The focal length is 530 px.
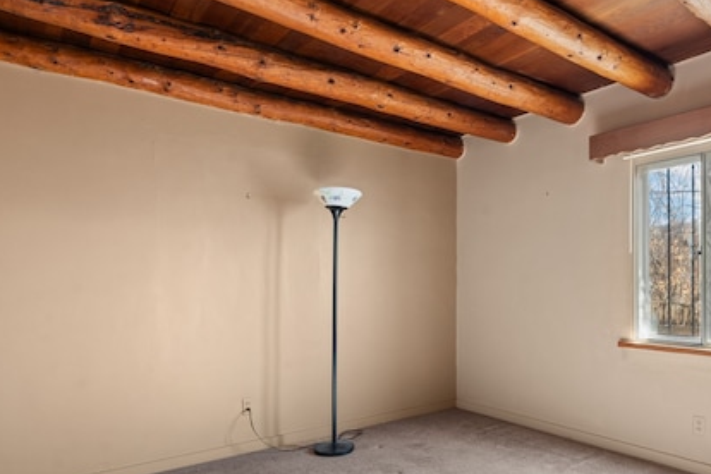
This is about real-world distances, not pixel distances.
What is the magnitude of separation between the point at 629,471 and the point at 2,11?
13.2 feet

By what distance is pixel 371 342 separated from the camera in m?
4.18

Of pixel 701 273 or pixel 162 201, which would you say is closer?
pixel 701 273

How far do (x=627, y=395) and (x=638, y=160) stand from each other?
4.97 ft

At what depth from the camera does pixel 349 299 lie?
410cm

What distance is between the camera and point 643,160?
3200 millimetres

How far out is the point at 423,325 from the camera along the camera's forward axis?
4.42m

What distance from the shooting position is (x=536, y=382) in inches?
149

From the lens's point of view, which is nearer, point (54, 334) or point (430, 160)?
point (54, 334)

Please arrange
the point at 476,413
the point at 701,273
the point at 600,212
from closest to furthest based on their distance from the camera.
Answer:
1. the point at 701,273
2. the point at 600,212
3. the point at 476,413

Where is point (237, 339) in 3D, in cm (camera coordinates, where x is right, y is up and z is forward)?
(-76, -69, 363)

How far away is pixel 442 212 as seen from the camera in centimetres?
459

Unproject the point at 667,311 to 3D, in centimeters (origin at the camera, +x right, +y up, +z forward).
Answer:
(194, -46, 305)

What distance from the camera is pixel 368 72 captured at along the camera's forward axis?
3.43 m

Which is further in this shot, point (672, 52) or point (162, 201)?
point (162, 201)

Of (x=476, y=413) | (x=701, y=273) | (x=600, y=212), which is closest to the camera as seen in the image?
(x=701, y=273)

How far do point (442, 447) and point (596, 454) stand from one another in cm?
102

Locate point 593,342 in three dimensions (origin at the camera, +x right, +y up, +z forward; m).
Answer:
(1.62, -0.72, 3.38)

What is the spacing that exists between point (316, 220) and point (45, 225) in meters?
1.63

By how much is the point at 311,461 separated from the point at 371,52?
96.7 inches

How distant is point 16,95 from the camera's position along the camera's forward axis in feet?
10.3

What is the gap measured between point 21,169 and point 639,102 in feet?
11.8

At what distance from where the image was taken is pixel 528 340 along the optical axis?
12.7 feet
